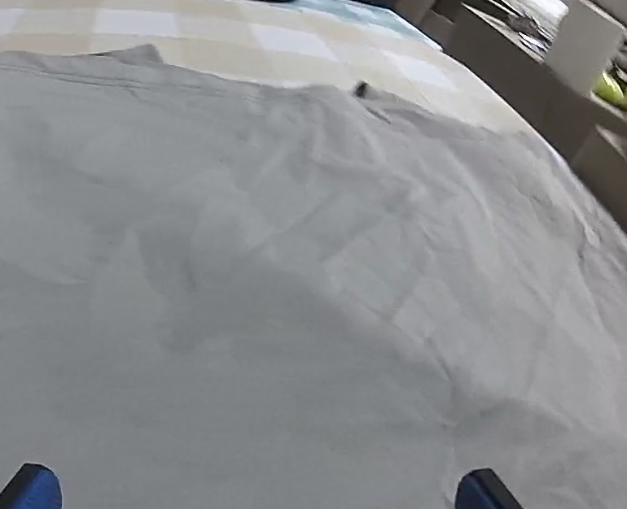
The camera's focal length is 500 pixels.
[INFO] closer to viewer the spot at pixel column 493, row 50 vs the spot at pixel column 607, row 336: the spot at pixel column 607, row 336
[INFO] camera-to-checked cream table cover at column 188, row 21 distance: 455 millimeters
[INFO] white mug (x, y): not in view
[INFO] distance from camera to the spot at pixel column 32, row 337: 147 millimeters
